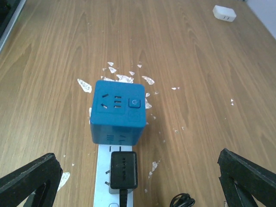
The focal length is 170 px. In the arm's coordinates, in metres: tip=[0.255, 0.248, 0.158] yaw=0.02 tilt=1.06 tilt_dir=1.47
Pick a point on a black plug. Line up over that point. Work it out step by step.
Black plug: at (123, 170)
Spot straight below the gripper: (123, 182)
Error right in the picture ≈ 0.000 m
Error up in the picture ≈ 0.011 m
Picture right, in the arm's axes = (cos(yaw), sin(yaw)) = (cos(0.02), sin(0.02)) = (1.000, 0.020)
Picture up, in the arm's axes = (-sin(yaw), cos(yaw)) = (-0.020, 1.000)
Move = error right × picture right + error up × picture up = 0.000 × (1.000, 0.020) + 0.011 × (-0.020, 1.000) = (0.000, 0.011) m
New position = tip + move = (0.255, 0.248) + (0.000, 0.011) = (0.255, 0.259) m
Length of the move = √(0.000² + 0.011²) = 0.011 m
Lined up already (within 0.02 m)? 0.011 < 0.02, so yes
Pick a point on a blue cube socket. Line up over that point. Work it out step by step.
Blue cube socket: at (118, 111)
Spot straight below the gripper: (123, 182)
Error right in the picture ≈ -0.011 m
Error up in the picture ≈ 0.069 m
Picture right, in the arm's axes = (cos(yaw), sin(yaw)) = (cos(0.02), sin(0.02)) = (1.000, 0.020)
Picture up, in the arm's axes = (-sin(yaw), cos(yaw)) = (-0.020, 1.000)
Move = error right × picture right + error up × picture up = -0.011 × (1.000, 0.020) + 0.069 × (-0.020, 1.000) = (-0.012, 0.069) m
New position = tip + move = (0.255, 0.248) + (-0.012, 0.069) = (0.243, 0.317) m
Length of the move = √((-0.012)² + 0.069²) = 0.070 m
Lined up already (within 0.02 m)? 0.070 ≥ 0.02, so no
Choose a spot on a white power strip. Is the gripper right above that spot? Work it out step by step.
White power strip: at (101, 189)
Spot straight below the gripper: (123, 182)
Error right in the picture ≈ -0.018 m
Error up in the picture ≈ -0.001 m
Picture right, in the arm's axes = (cos(yaw), sin(yaw)) = (cos(0.02), sin(0.02)) = (1.000, 0.020)
Picture up, in the arm's axes = (-sin(yaw), cos(yaw)) = (-0.020, 1.000)
Move = error right × picture right + error up × picture up = -0.018 × (1.000, 0.020) + (-0.001) × (-0.020, 1.000) = (-0.018, -0.001) m
New position = tip + move = (0.255, 0.248) + (-0.018, -0.001) = (0.237, 0.247) m
Length of the move = √((-0.018)² + (-0.001)²) = 0.018 m
Lined up (within 0.02 m)? 0.018 < 0.02, so yes
